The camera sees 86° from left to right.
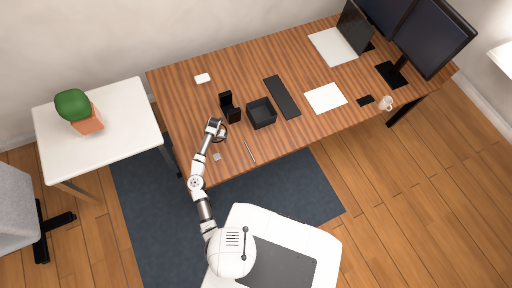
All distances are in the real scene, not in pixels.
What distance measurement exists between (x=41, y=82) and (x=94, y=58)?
0.46 metres

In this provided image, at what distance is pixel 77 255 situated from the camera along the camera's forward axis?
2314 millimetres

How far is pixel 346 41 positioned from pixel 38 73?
2.59 meters

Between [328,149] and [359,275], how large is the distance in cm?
121.5

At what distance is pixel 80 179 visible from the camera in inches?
101.51

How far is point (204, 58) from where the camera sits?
7.595 feet

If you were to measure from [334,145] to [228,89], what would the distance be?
1368 millimetres

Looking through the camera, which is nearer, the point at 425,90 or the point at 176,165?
the point at 425,90

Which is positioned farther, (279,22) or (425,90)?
(279,22)

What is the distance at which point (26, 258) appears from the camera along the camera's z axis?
2.27 meters

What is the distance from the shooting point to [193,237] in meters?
2.43

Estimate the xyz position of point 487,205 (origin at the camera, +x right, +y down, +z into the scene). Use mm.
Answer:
(2354, 625, 2788)

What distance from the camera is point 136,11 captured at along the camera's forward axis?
2.07 m

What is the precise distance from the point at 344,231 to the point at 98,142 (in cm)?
220.6

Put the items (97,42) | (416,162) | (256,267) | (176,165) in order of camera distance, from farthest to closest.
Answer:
(416,162) → (176,165) → (97,42) → (256,267)

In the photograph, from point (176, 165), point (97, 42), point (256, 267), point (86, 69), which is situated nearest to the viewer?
point (256, 267)

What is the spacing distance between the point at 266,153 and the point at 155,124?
0.85 meters

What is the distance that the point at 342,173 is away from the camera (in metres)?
2.81

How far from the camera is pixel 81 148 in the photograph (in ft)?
6.28

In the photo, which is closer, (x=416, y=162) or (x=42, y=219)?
(x=42, y=219)

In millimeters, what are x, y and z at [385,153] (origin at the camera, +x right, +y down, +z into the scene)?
(1391, 102, 2944)

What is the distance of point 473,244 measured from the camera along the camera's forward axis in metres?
2.61

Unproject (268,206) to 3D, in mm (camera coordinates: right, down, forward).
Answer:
(118, 592, 2599)
